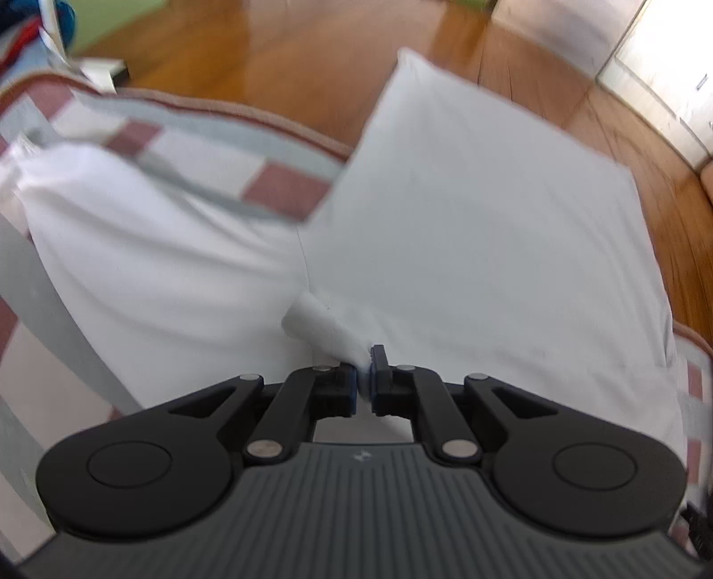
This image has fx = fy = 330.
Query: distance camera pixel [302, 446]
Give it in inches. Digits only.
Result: 2.5
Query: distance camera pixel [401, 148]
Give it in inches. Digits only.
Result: 14.7
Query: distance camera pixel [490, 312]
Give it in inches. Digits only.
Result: 11.4
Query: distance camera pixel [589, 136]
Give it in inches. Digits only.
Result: 22.6
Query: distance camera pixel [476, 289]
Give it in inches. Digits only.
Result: 11.8
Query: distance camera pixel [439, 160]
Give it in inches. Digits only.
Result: 14.9
